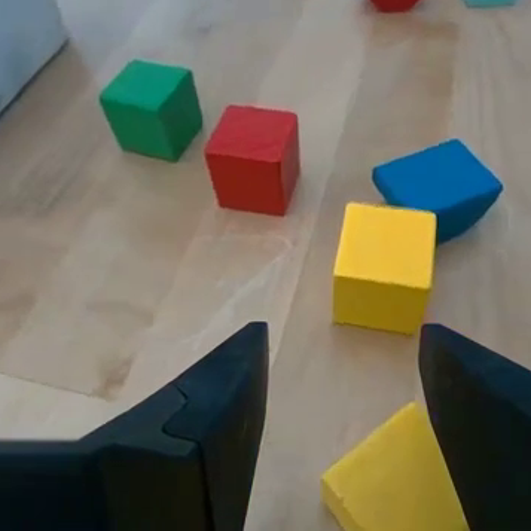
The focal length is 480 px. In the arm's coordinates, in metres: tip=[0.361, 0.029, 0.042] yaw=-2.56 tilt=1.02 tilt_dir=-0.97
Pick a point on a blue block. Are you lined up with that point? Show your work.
Blue block: pixel (438, 183)
Going straight down, the gripper lands at: (336, 429)
Offset right in the image ≈ 0.040 m
Offset up in the image ≈ 0.080 m
Image right, in the arm's axes = (cos(yaw), sin(yaw)) = (cos(-2.56), sin(-2.56)) = (-0.836, -0.549)
Image up, in the arm's axes = (-sin(yaw), cos(yaw)) = (0.549, -0.836)
Move = offset right × image right + offset up × image up = 0.040 × (-0.836, -0.549) + 0.080 × (0.549, -0.836) = (0.010, -0.089) m
Target = tip + move = (0.361, 0.029) + (0.010, -0.089) = (0.371, -0.060) m
Distance to move = √(0.010² + (-0.089)²) = 0.090 m
Lined up (within 0.02 m)? 0.090 ≥ 0.02, so no
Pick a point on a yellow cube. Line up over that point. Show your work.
Yellow cube: pixel (385, 266)
Going straight down, the gripper lands at: (336, 429)
Offset right in the image ≈ 0.016 m
Offset up in the image ≈ 0.039 m
Image right, in the arm's axes = (cos(yaw), sin(yaw)) = (cos(-2.56), sin(-2.56)) = (-0.836, -0.549)
Image up, in the arm's axes = (-sin(yaw), cos(yaw)) = (0.549, -0.836)
Move = offset right × image right + offset up × image up = 0.016 × (-0.836, -0.549) + 0.039 × (0.549, -0.836) = (0.008, -0.041) m
Target = tip + move = (0.361, 0.029) + (0.008, -0.041) = (0.369, -0.012) m
Distance to move = √(0.008² + (-0.041)²) = 0.042 m
Lined up already (within 0.02 m)? 0.042 ≥ 0.02, so no
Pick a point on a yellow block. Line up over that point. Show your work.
Yellow block: pixel (399, 472)
Going straight down, the gripper lands at: (336, 429)
Offset right in the image ≈ 0.013 m
Offset up in the image ≈ -0.020 m
Image right, in the arm's axes = (cos(yaw), sin(yaw)) = (cos(-2.56), sin(-2.56)) = (-0.836, -0.549)
Image up, in the arm's axes = (-sin(yaw), cos(yaw)) = (0.549, -0.836)
Move = offset right × image right + offset up × image up = 0.013 × (-0.836, -0.549) + (-0.020) × (0.549, -0.836) = (-0.022, 0.010) m
Target = tip + move = (0.361, 0.029) + (-0.022, 0.010) = (0.339, 0.039) m
Distance to move = √((-0.022)² + 0.010²) = 0.024 m
Lined up already (within 0.02 m)? 0.024 ≥ 0.02, so no
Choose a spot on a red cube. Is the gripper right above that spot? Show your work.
Red cube: pixel (253, 156)
Going straight down, the gripper lands at: (336, 429)
Offset right in the image ≈ -0.028 m
Offset up in the image ≈ 0.089 m
Image right, in the arm's axes = (cos(yaw), sin(yaw)) = (cos(-2.56), sin(-2.56)) = (-0.836, -0.549)
Image up, in the arm's axes = (-sin(yaw), cos(yaw)) = (0.549, -0.836)
Move = offset right × image right + offset up × image up = -0.028 × (-0.836, -0.549) + 0.089 × (0.549, -0.836) = (0.072, -0.059) m
Target = tip + move = (0.361, 0.029) + (0.072, -0.059) = (0.433, -0.030) m
Distance to move = √(0.072² + (-0.059)²) = 0.093 m
Lined up (within 0.02 m)? 0.093 ≥ 0.02, so no
